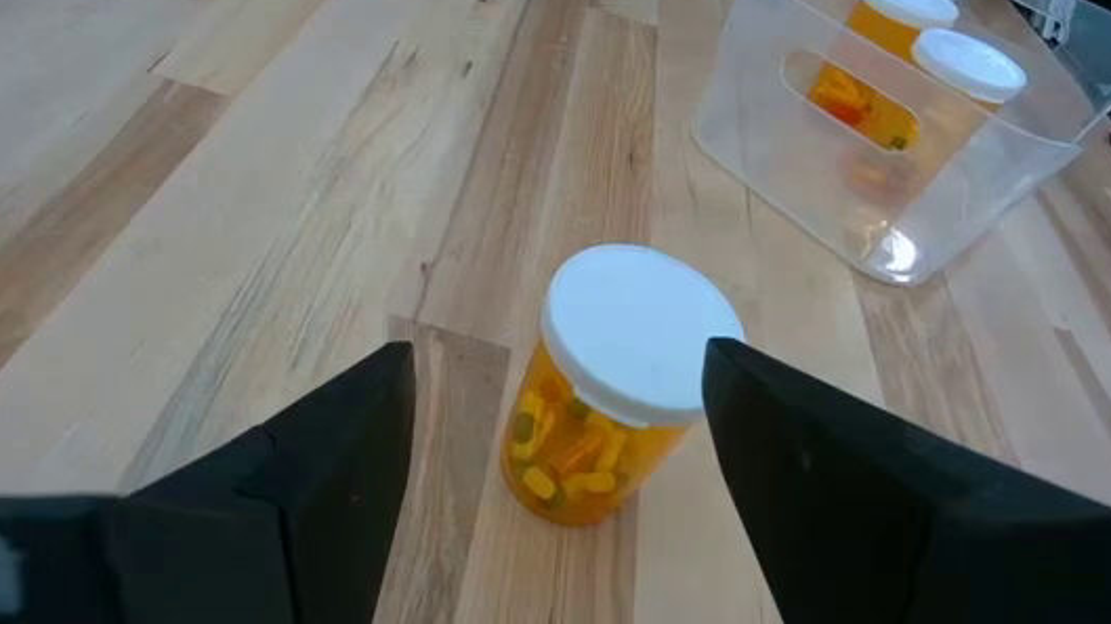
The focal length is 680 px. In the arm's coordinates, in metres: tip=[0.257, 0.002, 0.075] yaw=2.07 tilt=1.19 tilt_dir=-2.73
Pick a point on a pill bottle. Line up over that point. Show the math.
Pill bottle: pixel (610, 406)
Going straight down, the gripper lands at: (462, 592)
Error right in the picture: about 0.019 m
Error up in the picture: about 0.016 m
Picture right, in the arm's axes = (cos(yaw), sin(yaw)) = (cos(2.07), sin(2.07)) = (-0.479, 0.878)
Picture up, in the arm's axes = (-sin(yaw), cos(yaw)) = (-0.878, -0.479)
Move = error right * picture right + error up * picture up = 0.019 * (-0.479, 0.878) + 0.016 * (-0.878, -0.479) = (-0.023, 0.009) m
Target = tip + move = (0.257, 0.002) + (-0.023, 0.009) = (0.234, 0.011) m
Length of the move = sqrt((-0.023)^2 + 0.009^2) = 0.025 m
Lined up to begin with (within 0.02 m)? 0.025 >= 0.02, so no
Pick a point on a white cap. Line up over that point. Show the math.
White cap: pixel (637, 309)
Going straight down, the gripper lands at: (462, 592)
Error right in the picture: about 0.026 m
Error up in the picture: about 0.038 m
Picture right, in the arm's axes = (cos(yaw), sin(yaw)) = (cos(2.07), sin(2.07)) = (-0.479, 0.878)
Picture up, in the arm's axes = (-sin(yaw), cos(yaw)) = (-0.878, -0.479)
Move = error right * picture right + error up * picture up = 0.026 * (-0.479, 0.878) + 0.038 * (-0.878, -0.479) = (-0.046, 0.005) m
Target = tip + move = (0.257, 0.002) + (-0.046, 0.005) = (0.211, 0.007) m
Length of the move = sqrt((-0.046)^2 + 0.005^2) = 0.046 m
Lined up to begin with (within 0.02 m)? 0.046 >= 0.02, so no
